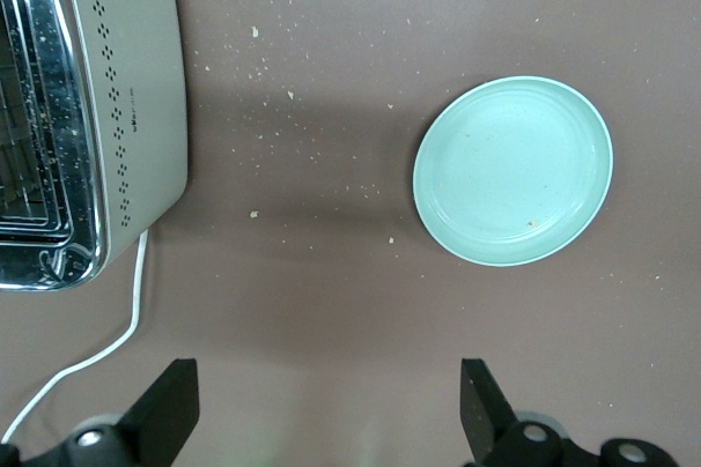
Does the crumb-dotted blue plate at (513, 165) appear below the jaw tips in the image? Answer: No.
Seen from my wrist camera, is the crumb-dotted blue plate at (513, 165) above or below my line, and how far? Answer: 70 mm up.
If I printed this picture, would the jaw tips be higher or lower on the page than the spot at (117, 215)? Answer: Lower.
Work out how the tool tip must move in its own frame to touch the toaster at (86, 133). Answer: 157 mm to the left / 93 mm up / 116 mm forward.
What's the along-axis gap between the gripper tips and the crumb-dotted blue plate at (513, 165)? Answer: Approximately 307 mm.
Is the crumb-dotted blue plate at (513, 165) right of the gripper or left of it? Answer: Right.
